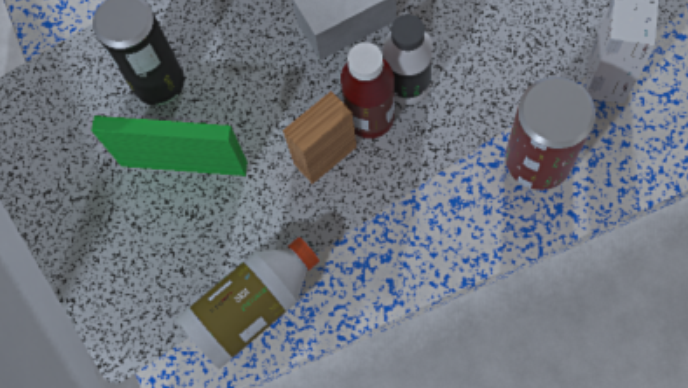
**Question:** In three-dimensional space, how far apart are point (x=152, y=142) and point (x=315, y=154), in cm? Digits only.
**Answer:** 15

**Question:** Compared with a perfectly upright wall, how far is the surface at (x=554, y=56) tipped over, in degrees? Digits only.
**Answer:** 90

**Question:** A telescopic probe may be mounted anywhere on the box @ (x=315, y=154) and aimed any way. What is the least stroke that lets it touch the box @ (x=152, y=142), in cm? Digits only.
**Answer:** 4

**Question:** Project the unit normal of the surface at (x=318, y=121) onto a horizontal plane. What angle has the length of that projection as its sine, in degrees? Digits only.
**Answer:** 0

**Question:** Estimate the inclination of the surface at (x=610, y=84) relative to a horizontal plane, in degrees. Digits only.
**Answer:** 90

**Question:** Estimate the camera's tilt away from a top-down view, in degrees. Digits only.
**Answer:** 18

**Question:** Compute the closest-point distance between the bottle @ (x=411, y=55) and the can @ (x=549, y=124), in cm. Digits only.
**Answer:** 9

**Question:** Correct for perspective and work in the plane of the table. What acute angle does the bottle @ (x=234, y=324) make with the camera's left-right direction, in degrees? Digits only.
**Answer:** 41

